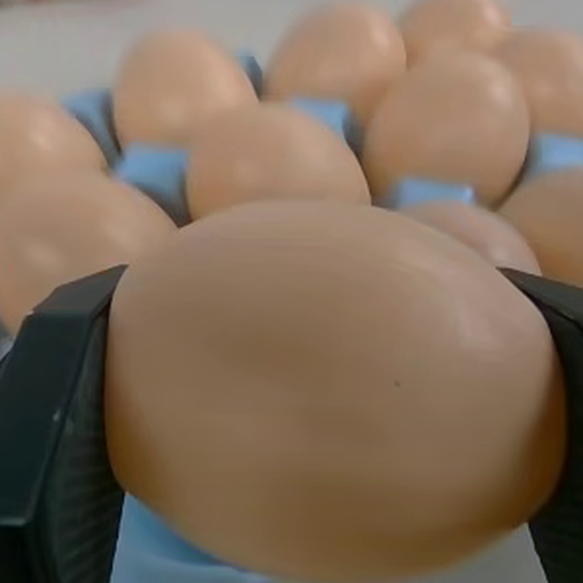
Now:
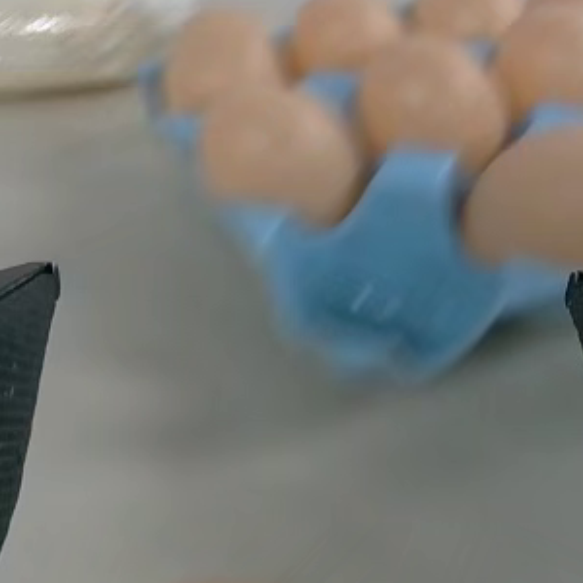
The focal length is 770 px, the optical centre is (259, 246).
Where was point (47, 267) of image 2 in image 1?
on the gripper
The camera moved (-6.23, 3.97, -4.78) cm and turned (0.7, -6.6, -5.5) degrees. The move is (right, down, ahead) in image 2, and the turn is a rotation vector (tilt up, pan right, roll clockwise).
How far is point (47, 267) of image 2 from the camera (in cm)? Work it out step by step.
Same point in image 1: it moves with the camera, so can't triangulate
Estimated depth: about 10.3 cm
